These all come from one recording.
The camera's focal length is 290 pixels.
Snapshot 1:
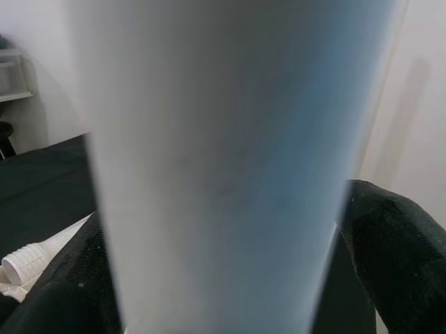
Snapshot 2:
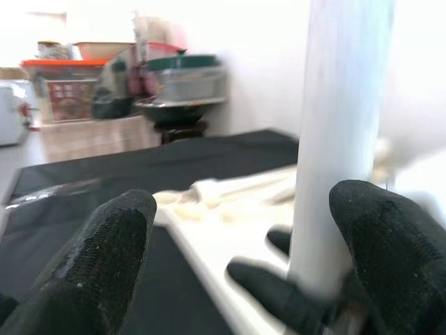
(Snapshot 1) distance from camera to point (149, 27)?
approx. 6.2 cm
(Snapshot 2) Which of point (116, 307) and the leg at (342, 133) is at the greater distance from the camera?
the leg at (342, 133)
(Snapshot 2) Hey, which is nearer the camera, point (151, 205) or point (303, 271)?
point (151, 205)
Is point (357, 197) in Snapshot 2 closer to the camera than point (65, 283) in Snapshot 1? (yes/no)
no
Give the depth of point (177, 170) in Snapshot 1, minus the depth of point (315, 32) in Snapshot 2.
-5.1 cm
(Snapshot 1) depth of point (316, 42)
approx. 6.4 cm
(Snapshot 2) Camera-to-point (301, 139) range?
approx. 13.1 cm
